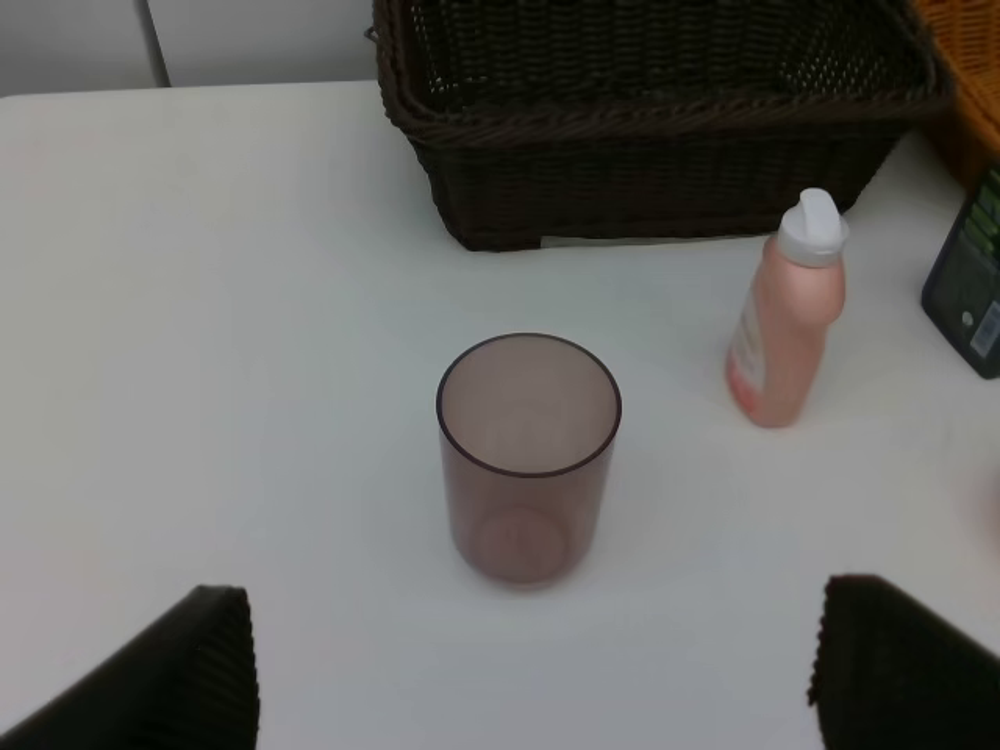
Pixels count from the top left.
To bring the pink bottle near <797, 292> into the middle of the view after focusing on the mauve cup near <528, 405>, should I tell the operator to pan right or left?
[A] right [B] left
[A] right
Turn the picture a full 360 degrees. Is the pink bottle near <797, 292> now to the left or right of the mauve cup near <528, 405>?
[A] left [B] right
[B] right
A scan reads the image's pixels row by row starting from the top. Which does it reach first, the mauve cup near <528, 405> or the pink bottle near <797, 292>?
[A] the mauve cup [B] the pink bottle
[B] the pink bottle
